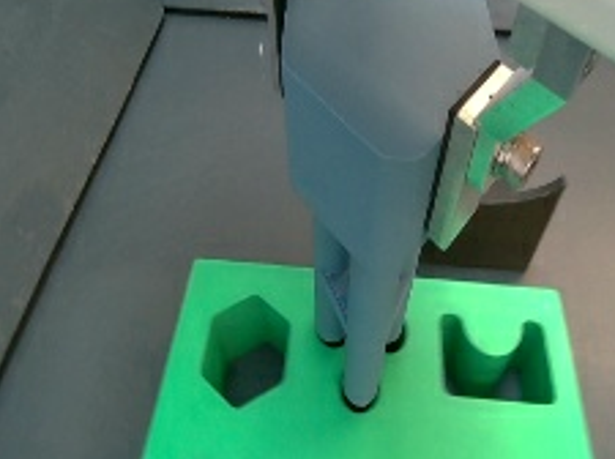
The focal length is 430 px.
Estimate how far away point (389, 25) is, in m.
0.14
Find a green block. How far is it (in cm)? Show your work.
Position in the image: (446, 457)
Endpoints: (154, 416), (580, 416)
Span in the image = 580 - 154 = 426 px
Real span ≈ 22.8 cm
Distance = focal length * real span / span in the image = 430 * 22.8 / 426 = 23.0 cm
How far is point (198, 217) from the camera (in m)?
0.35
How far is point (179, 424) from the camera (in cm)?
22.5
